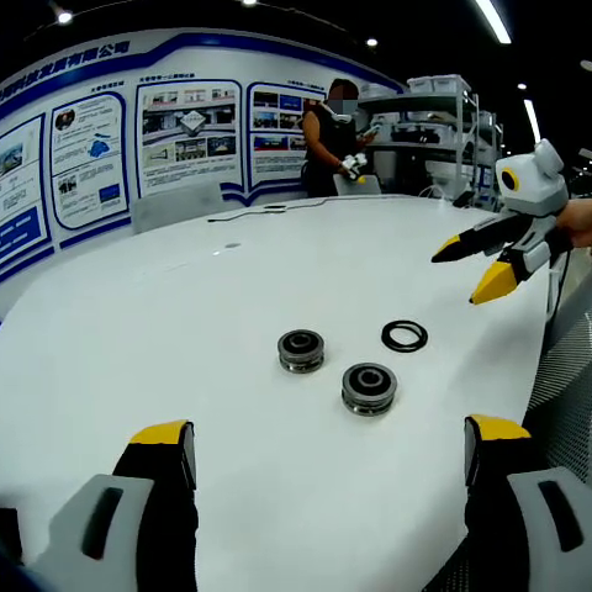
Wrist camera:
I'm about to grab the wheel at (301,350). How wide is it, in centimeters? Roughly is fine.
4cm.
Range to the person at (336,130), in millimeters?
1396mm.
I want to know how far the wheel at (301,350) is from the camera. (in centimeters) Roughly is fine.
22cm.
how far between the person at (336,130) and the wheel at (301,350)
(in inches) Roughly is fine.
64in.
